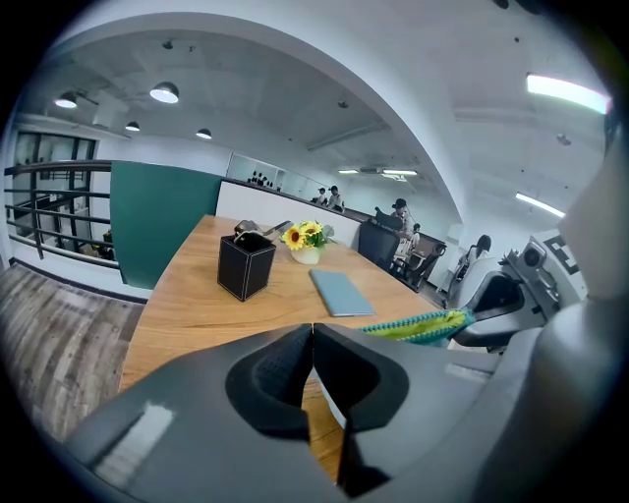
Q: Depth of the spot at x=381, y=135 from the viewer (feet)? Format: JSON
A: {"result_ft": 9.2}
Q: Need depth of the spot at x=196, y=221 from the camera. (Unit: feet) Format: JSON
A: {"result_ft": 2.4}
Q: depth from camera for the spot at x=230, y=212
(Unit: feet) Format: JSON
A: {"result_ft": 2.6}
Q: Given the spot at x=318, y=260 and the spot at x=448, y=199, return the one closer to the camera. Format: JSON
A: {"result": "spot at x=318, y=260"}
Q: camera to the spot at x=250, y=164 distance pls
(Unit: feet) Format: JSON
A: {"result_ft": 15.3}
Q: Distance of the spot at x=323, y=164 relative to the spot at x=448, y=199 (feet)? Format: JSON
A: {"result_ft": 14.5}
